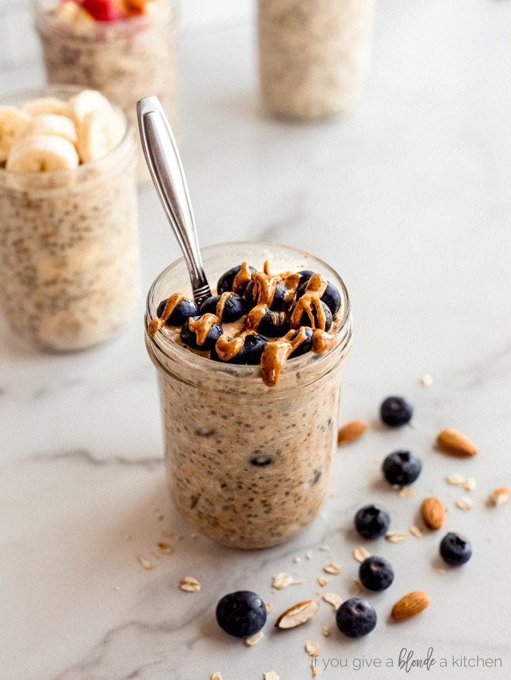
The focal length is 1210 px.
What's the distance to the blueberry at (245, 350) from the camera position?
Somewhere near 48.6 centimeters.

Relative to the camera, is the glass jar at (246, 419) nearer than the banana slice at (42, 154)? Answer yes or no.
yes

What depth does the camera see the jar rim at (243, 371) at?
Depth: 48.0 centimeters.

How far away does the metal spoon sit from the point where this was shot?
Estimated at 52.3 centimeters.

Answer this for the image: the surface at (237, 414) closer to the camera than the surface at (506, 444)? Answer yes or no.
yes

